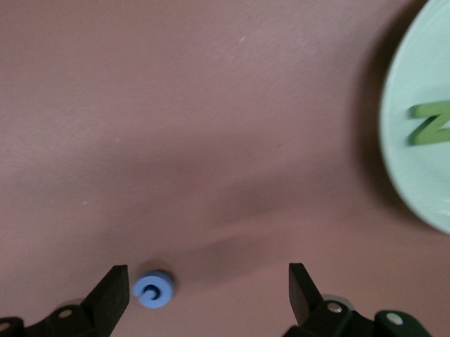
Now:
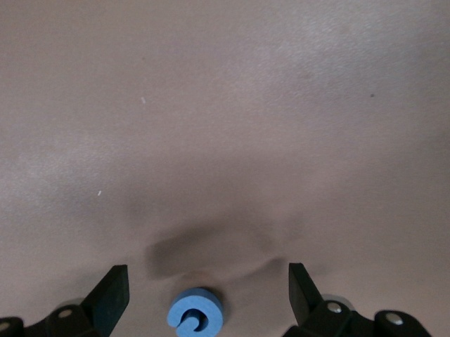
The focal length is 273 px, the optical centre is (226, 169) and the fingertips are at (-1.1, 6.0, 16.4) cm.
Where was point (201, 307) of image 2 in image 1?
[157, 284]
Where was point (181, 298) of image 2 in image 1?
[143, 277]
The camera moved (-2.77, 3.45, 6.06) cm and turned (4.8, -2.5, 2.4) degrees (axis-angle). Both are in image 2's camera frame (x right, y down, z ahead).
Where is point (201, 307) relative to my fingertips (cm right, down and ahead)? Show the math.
In image 1: (157, 284)
Lens distortion: small
Without the rotation = (157, 284) rotated by (-4.8, 2.5, -2.4) degrees = (173, 313)
Shift in x = 173 - 201 = -28 px
Pixels from centre = 173 - 226 = -53 px
Depth = (focal length * move right - pixels from centre * move ahead) / shift = (273 * (-2.77) - (-53) * 6.06) / (-28) = (-756.21 - (-321.18)) / (-28) = -435.03 / (-28) = 15.5 cm
Right of the camera = (x - centre x) * depth / focal length = (201 - 226) * 15.5 / 273 = -1.4 cm
Down from the camera = (y - centre y) * depth / focal length = (307 - 169) * 15.5 / 273 = 7.8 cm
From the fingertips = (right, down, depth) - fingertips = (-1.4, 7.8, 15.5) - (-1.1, 6.0, 16.4) = (-0.3, 1.8, -0.9) cm
Would closing now pinch that exact spot? no
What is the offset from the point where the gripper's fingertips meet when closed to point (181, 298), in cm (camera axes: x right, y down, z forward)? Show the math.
In image 1: (143, 277)
Lens distortion: small
Without the rotation = (143, 277) rotated by (-4.8, 2.5, -2.4) degrees = (158, 306)
Shift in x = 158 - 181 = -23 px
Pixels from centre = 158 - 226 = -68 px
Depth = (focal length * move right - pixels from centre * move ahead) / shift = (273 * (-2.77) - (-68) * 6.06) / (-23) = (-756.21 - (-412.08)) / (-23) = -344.13 / (-23) = 15.0 cm
Right of the camera = (x - centre x) * depth / focal length = (181 - 226) * 15.0 / 273 = -2.5 cm
Down from the camera = (y - centre y) * depth / focal length = (298 - 169) * 15.0 / 273 = 7.1 cm
From the fingertips = (right, down, depth) - fingertips = (-2.5, 7.1, 15.0) - (-1.1, 6.0, 16.4) = (-1.4, 1.1, -1.4) cm
Would closing now pinch that exact spot? maybe
